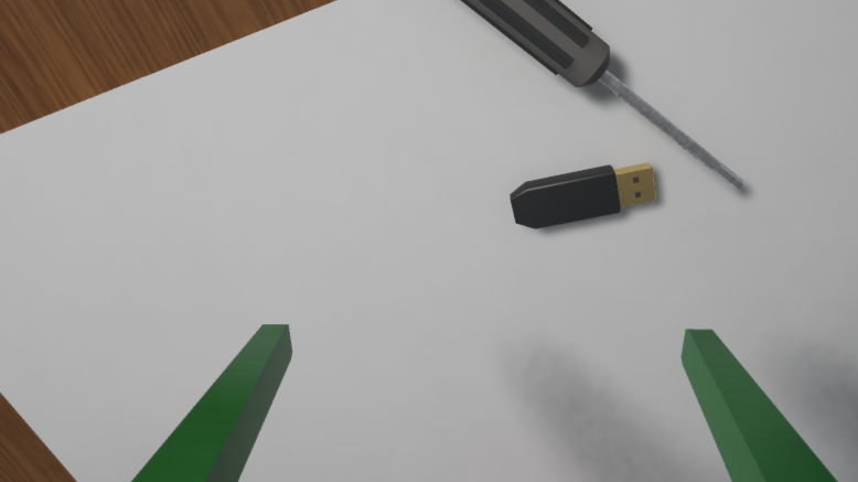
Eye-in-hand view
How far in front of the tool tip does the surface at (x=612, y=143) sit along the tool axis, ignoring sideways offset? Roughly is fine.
9 centimetres
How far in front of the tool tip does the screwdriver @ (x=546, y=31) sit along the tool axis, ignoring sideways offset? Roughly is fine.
7 centimetres
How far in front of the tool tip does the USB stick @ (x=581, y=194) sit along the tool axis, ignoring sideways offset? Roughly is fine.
8 centimetres
